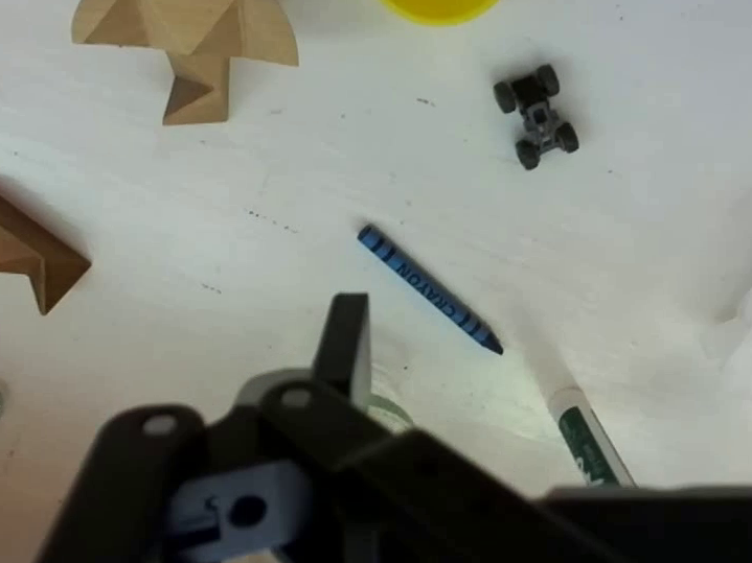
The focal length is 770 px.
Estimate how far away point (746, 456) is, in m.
0.377
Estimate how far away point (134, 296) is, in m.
0.322
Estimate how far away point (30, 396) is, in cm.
33.0
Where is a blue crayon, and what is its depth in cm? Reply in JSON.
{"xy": [430, 287], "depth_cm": 32.8}
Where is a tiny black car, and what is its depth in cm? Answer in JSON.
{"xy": [537, 116], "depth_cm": 31.0}
